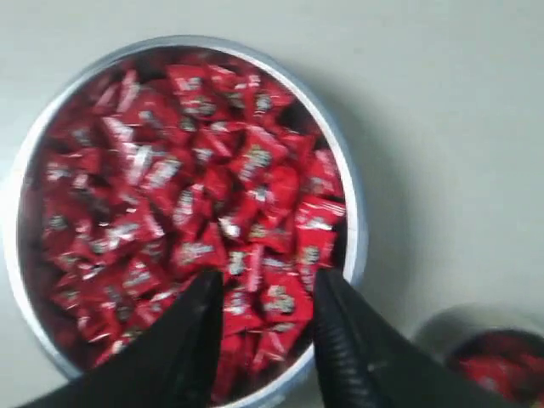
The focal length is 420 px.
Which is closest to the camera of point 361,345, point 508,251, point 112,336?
point 361,345

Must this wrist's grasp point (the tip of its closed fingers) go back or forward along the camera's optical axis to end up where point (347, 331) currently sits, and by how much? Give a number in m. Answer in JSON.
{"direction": "back", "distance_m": 0.037}

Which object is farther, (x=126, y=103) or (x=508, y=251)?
(x=126, y=103)

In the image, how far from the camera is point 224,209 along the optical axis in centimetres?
27.1

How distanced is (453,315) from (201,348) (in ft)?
0.54

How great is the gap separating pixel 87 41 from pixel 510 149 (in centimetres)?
31.0

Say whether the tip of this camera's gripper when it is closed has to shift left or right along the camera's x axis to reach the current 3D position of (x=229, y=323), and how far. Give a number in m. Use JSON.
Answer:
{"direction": "left", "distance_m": 0.023}

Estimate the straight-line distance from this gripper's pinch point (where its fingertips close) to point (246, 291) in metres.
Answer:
0.14

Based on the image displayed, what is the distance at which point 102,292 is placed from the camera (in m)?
0.27

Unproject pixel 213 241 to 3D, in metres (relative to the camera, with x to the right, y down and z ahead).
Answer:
(-0.036, 0.035, 0.262)

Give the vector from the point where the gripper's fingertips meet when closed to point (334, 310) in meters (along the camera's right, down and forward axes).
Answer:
(0.015, -0.005, -0.028)

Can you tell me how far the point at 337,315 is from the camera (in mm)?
90

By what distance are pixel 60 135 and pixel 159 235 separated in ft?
0.32

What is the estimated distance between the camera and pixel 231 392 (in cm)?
23.3

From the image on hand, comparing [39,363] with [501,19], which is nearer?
[501,19]

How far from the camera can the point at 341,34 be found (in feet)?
0.93

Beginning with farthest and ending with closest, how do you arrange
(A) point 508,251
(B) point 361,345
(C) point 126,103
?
1. (C) point 126,103
2. (A) point 508,251
3. (B) point 361,345

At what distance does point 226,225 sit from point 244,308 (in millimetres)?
52

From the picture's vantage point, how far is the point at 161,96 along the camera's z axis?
27.7 cm

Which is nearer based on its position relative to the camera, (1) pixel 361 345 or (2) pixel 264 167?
(1) pixel 361 345

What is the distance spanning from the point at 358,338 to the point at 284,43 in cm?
24.8

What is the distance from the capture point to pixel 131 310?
264 millimetres

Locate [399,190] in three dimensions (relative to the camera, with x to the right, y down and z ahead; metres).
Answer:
(0.079, 0.003, 0.257)

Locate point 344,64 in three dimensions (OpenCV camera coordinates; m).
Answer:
(0.049, -0.081, 0.280)

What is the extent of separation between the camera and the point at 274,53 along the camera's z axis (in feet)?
0.96

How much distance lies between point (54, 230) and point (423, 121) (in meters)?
0.25

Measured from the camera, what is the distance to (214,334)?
4.07 inches
